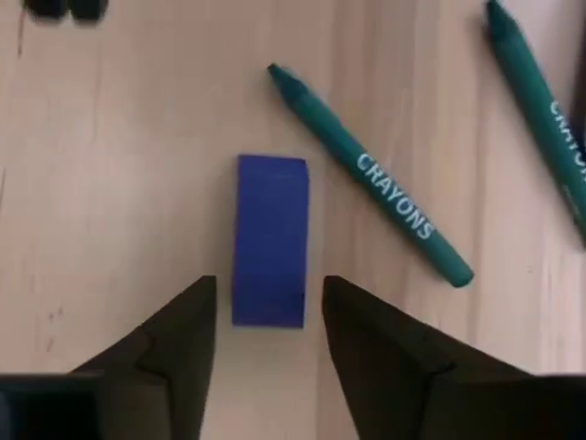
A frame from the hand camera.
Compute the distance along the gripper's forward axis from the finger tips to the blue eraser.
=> 0.7 cm
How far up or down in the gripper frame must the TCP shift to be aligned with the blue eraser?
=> up: 1.3 cm
